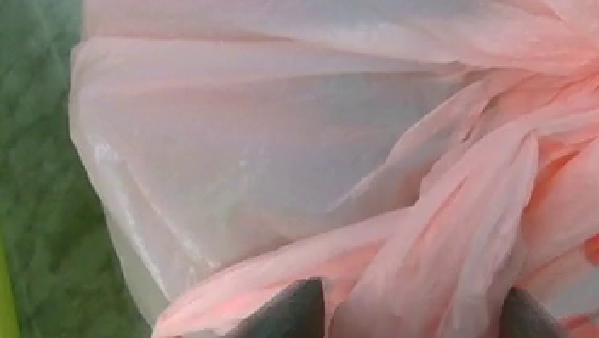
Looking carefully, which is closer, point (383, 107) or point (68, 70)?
point (383, 107)

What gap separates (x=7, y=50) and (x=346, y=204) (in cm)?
18.1

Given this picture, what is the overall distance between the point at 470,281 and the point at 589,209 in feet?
0.087

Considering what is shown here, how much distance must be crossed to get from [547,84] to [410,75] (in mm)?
31

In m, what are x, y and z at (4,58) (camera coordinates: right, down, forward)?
(-0.107, -0.040, 0.299)

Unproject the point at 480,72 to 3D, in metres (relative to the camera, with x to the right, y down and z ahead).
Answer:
(0.041, -0.022, 0.162)

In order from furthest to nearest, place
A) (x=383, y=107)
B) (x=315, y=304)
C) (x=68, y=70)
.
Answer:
1. (x=68, y=70)
2. (x=383, y=107)
3. (x=315, y=304)

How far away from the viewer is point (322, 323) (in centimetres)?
13.3

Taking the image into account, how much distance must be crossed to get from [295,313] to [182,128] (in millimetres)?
75

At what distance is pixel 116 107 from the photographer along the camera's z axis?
188mm

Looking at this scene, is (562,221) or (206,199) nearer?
(562,221)

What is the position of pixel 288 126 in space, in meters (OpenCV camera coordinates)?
(-0.002, -0.010, 0.175)

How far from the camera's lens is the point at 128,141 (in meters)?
0.187

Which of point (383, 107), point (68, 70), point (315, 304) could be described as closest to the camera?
point (315, 304)

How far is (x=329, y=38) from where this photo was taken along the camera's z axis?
172 mm

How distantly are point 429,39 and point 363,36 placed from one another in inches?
0.61

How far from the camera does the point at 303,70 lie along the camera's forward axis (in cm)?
17.4

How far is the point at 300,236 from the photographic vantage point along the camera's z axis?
17.2 cm

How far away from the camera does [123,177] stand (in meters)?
0.188

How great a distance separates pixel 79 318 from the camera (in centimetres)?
30.0

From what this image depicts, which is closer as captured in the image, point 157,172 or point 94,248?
point 157,172

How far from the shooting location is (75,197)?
30.0 centimetres

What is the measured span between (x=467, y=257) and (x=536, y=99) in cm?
4.4
